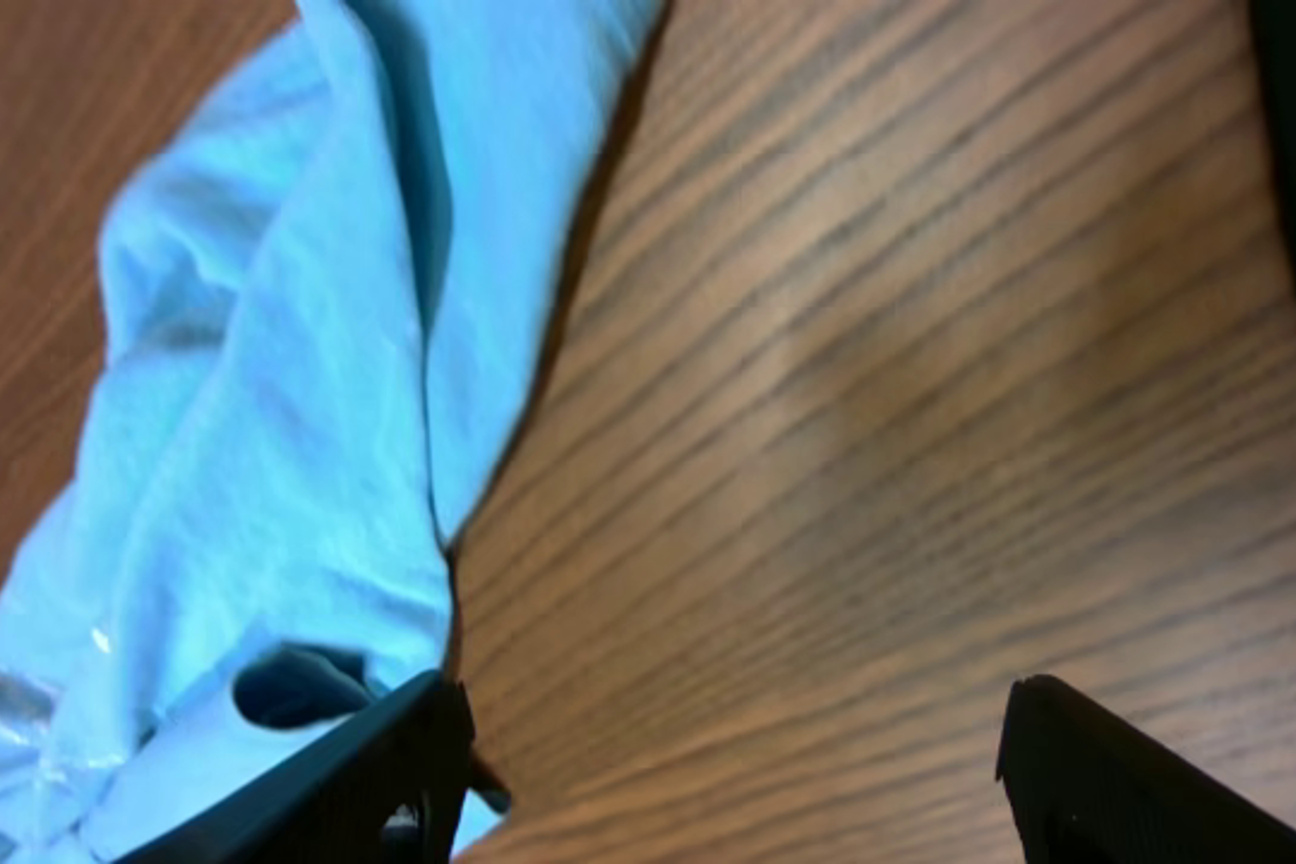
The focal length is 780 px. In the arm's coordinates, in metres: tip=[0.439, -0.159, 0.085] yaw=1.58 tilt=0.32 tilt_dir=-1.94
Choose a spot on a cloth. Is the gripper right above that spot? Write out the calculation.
Cloth: pixel (334, 236)
Going straight down, the gripper lands at: (853, 466)
Error right in the image ≈ -0.130 m
Error up in the image ≈ 0.048 m
Image right, in the arm's axes = (cos(yaw), sin(yaw)) = (cos(1.58), sin(1.58)) = (-0.009, 1.000)
Image up, in the arm's axes = (-sin(yaw), cos(yaw)) = (-1.000, -0.009)
Move = error right × image right + error up × image up = -0.130 × (-0.009, 1.000) + 0.048 × (-1.000, -0.009) = (-0.047, -0.130) m
Target = tip + move = (0.439, -0.159) + (-0.047, -0.130) = (0.392, -0.289) m
Length of the move = √((-0.047)² + (-0.130)²) = 0.138 m
Lined up (within 0.02 m)? 0.138 ≥ 0.02, so no
